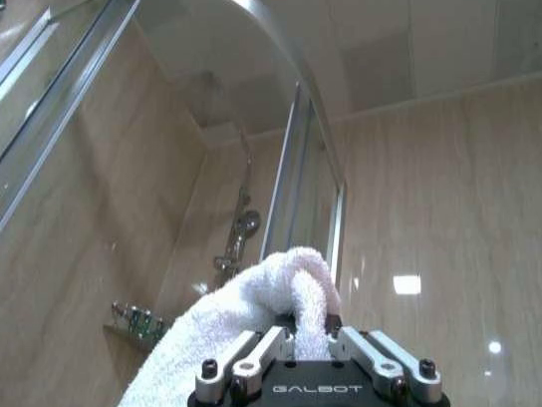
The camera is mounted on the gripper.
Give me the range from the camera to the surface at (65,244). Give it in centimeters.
116.2 centimeters

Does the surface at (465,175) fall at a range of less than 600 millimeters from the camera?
nope

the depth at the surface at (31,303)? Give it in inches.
41.7 inches

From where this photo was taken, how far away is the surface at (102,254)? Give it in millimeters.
1279 millimeters

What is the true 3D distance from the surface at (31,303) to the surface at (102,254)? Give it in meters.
0.262 meters

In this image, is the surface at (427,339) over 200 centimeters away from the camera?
nope

